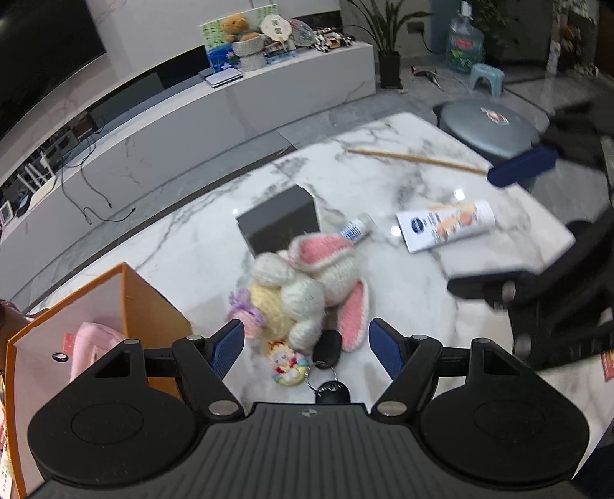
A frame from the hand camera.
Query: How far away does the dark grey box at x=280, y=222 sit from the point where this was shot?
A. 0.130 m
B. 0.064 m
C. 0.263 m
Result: C.
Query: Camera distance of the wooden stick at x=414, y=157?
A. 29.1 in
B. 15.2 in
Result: B.
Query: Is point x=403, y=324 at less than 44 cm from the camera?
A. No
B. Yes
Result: B.
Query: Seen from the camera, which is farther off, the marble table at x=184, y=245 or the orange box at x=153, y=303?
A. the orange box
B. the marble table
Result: B.
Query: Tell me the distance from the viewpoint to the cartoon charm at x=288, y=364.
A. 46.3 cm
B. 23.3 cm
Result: B.
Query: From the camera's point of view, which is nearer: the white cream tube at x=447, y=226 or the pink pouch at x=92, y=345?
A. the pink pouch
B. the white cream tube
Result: A.
